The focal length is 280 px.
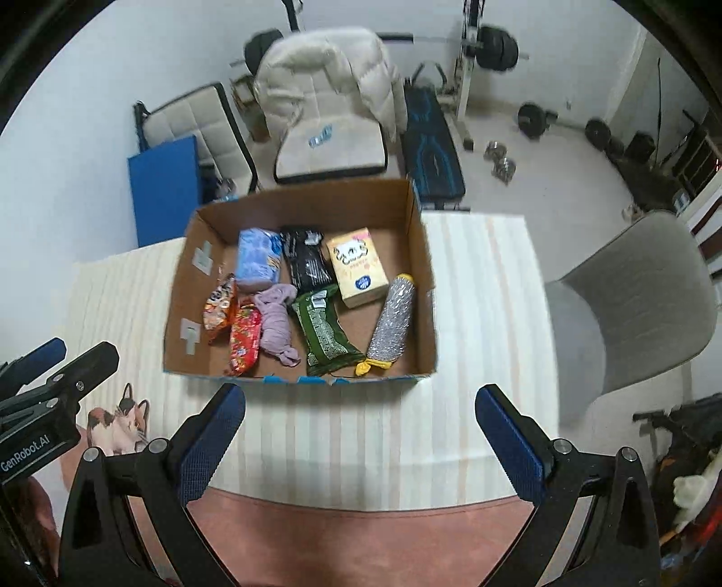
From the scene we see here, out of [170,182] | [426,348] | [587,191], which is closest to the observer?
[426,348]

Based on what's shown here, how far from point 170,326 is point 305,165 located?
73.4 centimetres

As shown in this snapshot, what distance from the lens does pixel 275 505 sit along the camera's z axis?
26.7 centimetres

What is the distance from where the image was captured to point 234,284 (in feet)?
1.071

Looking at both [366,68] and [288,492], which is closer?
[288,492]

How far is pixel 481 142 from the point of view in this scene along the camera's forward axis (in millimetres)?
1336

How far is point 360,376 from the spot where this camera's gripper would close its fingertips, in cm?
17.4

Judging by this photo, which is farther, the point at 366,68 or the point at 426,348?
the point at 366,68

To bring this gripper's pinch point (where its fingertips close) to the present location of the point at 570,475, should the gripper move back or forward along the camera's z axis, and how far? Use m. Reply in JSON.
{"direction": "back", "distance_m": 0.079}

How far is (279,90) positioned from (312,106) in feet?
0.497

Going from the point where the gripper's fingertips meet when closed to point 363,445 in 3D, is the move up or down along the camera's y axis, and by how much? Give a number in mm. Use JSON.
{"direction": "down", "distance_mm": 123}

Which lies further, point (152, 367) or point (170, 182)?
point (170, 182)

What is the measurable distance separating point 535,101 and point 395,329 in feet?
7.129

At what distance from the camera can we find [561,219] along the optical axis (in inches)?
44.36

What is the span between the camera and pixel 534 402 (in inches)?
11.39

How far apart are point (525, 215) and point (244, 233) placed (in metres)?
1.293

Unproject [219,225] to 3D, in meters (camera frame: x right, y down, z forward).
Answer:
(-0.203, -0.114, 0.353)

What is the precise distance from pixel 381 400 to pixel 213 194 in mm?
881

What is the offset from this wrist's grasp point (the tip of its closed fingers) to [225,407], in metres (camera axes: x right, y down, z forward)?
(-0.052, 0.002, -0.038)

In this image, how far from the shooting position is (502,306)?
336 mm

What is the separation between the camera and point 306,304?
0.303m

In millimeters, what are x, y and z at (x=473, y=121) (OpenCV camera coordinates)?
(726, -1189, 1411)

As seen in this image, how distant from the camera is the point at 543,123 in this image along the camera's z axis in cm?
117.6

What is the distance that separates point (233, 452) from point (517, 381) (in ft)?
1.210

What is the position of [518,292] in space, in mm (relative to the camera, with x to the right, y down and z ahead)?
(216, -18, 340)

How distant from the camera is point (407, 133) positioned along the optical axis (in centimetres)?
115.6

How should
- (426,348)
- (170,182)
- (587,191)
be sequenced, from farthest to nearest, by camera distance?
(587,191)
(170,182)
(426,348)
